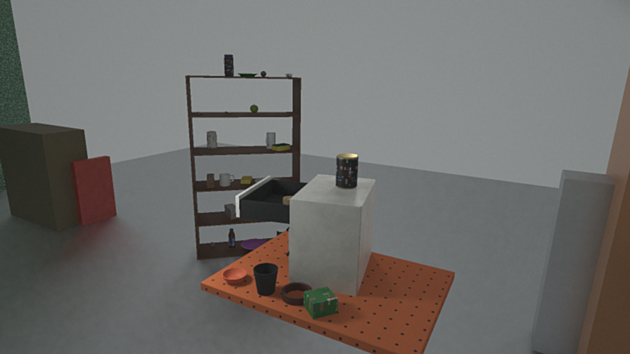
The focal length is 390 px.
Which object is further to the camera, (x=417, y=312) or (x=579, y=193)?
(x=579, y=193)

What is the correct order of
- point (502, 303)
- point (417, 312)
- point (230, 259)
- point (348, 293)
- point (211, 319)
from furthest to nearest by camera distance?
point (230, 259) > point (502, 303) > point (211, 319) > point (348, 293) > point (417, 312)

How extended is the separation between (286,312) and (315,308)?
93 mm

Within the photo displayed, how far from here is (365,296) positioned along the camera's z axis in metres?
1.214

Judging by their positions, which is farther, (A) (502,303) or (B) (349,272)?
(A) (502,303)

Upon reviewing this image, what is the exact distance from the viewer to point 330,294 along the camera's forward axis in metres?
1.129

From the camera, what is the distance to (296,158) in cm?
287.5

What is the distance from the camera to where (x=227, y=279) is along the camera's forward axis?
1.248 m

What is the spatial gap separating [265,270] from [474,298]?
1671mm

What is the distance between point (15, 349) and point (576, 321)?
8.740ft

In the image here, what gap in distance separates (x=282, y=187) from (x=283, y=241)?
238 millimetres

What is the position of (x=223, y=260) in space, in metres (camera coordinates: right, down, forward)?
(-0.653, 0.602, 2.792)

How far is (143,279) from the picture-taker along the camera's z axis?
251.8 centimetres

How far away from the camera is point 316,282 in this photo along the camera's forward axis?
1.243m

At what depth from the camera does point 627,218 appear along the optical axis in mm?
1487

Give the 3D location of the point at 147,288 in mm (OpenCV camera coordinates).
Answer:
(-1043, 693, 2423)

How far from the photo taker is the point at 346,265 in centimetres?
119.9
